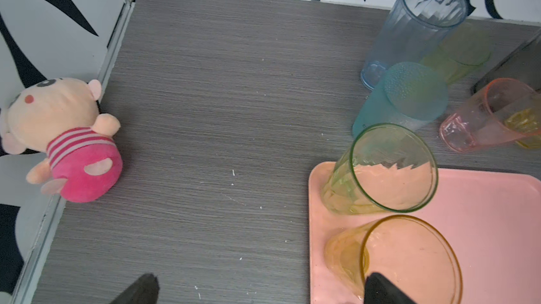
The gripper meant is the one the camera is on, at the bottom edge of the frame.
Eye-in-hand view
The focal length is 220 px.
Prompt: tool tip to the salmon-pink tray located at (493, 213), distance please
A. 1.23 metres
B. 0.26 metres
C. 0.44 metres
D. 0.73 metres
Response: C.

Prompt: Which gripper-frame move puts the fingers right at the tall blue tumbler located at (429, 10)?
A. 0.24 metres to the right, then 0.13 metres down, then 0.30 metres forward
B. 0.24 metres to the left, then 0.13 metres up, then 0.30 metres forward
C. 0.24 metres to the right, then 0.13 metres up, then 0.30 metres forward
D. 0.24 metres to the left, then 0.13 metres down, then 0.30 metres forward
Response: C.

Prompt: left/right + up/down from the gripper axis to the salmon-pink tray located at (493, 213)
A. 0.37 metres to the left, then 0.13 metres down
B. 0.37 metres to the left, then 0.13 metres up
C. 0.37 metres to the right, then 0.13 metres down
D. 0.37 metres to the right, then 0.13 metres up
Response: C.

